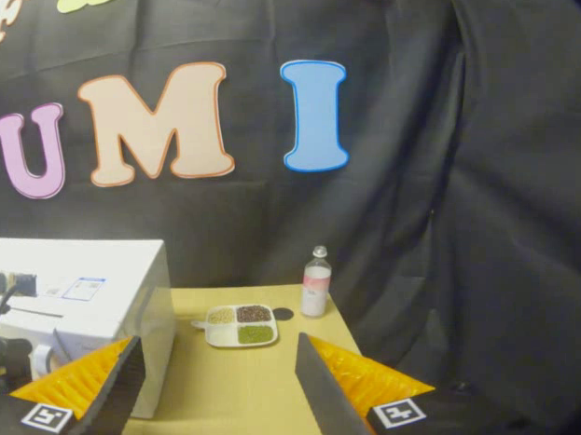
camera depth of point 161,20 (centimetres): 52.5
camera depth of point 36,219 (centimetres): 62.6
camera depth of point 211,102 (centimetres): 61.5
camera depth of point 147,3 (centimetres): 49.9
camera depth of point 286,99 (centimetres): 64.0
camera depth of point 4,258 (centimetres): 36.9
